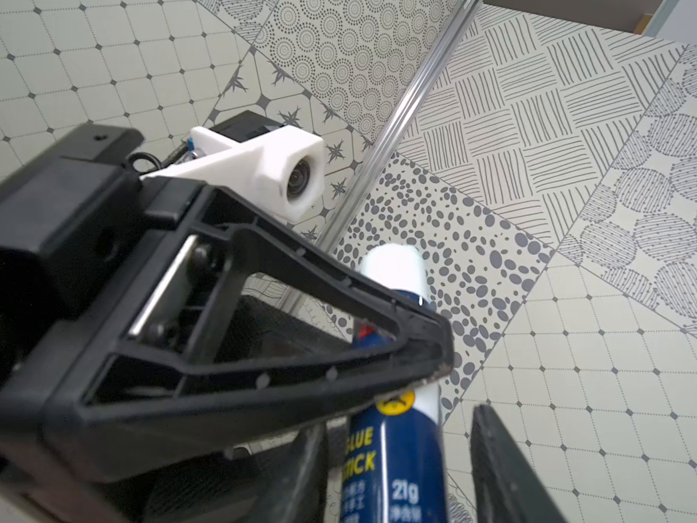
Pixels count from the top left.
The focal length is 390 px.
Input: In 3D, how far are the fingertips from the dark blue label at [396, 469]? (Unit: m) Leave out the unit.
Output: 0.013
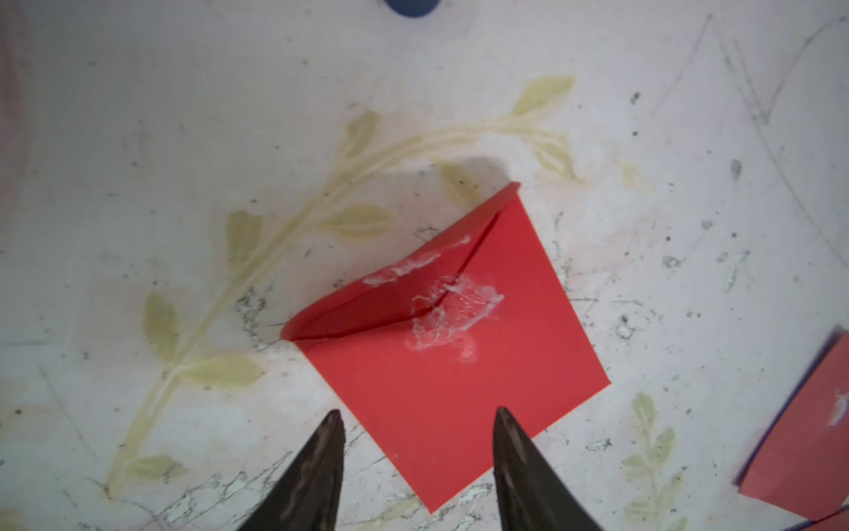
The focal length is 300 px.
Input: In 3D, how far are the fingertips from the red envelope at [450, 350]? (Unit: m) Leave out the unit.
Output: 0.043
